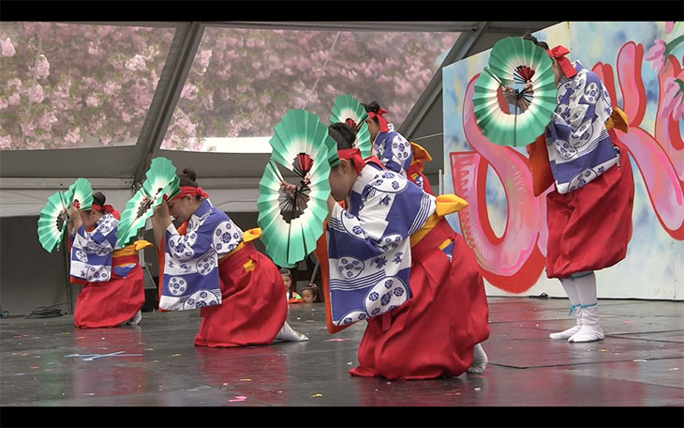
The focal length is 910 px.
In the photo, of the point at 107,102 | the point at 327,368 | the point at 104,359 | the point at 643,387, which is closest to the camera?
the point at 643,387

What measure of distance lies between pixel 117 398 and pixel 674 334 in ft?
9.32

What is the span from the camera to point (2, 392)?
3.41 m

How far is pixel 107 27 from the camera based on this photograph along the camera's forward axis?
9.41m

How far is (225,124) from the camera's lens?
10.7 m

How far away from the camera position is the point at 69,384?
3.63m

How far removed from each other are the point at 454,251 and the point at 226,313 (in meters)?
2.14

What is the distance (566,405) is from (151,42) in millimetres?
7684

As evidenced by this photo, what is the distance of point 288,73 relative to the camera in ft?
34.6

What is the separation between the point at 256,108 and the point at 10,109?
2.72 m

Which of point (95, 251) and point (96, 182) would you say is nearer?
point (95, 251)

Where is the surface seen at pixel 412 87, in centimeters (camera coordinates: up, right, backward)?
(156, 87, -1124)

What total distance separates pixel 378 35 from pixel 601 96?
6.50 m

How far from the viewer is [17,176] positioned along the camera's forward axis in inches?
390

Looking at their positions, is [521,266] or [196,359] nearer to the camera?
[196,359]

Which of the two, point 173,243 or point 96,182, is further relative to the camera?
point 96,182

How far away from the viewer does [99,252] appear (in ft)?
25.1

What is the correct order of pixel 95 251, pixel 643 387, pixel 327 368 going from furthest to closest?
pixel 95 251 → pixel 327 368 → pixel 643 387

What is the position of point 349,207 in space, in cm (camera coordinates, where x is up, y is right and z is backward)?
(2, 3, -336)

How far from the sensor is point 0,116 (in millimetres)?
9508

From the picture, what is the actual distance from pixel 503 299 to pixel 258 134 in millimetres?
3997

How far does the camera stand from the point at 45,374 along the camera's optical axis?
405cm

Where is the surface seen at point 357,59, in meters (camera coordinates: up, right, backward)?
(1.82, 0.18, -10.76)
